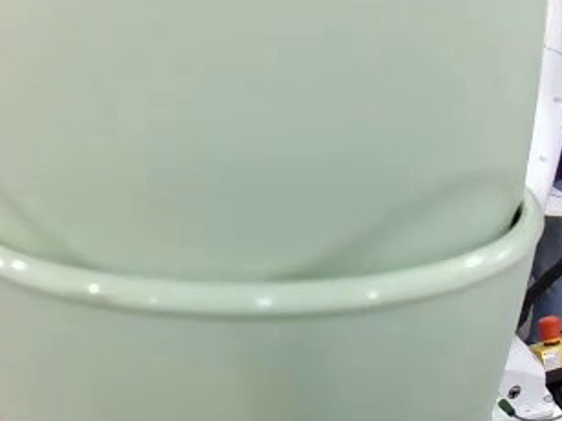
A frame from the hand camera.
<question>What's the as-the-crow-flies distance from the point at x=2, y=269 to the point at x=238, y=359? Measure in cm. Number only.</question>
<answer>2.7</answer>
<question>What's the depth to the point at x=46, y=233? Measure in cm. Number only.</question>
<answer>6.6</answer>
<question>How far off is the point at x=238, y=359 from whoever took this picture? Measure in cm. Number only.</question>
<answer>6.5</answer>
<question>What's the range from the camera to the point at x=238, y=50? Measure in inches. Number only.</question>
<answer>2.3</answer>
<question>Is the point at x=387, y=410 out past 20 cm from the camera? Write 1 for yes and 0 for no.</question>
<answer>0</answer>
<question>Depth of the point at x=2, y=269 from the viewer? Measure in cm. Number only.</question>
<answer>6.6</answer>
